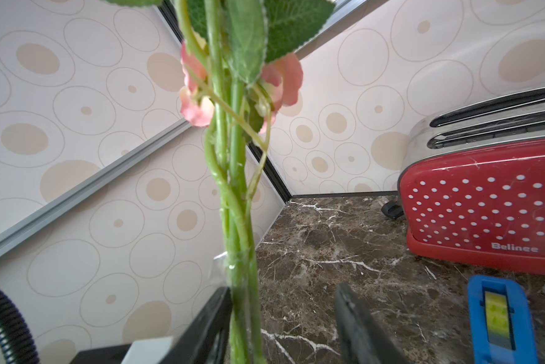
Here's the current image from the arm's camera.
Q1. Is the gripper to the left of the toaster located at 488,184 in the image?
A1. Yes.

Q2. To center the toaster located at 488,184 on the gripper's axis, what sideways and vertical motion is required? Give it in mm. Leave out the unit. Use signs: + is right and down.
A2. (254, 36)

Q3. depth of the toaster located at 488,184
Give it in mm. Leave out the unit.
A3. 258

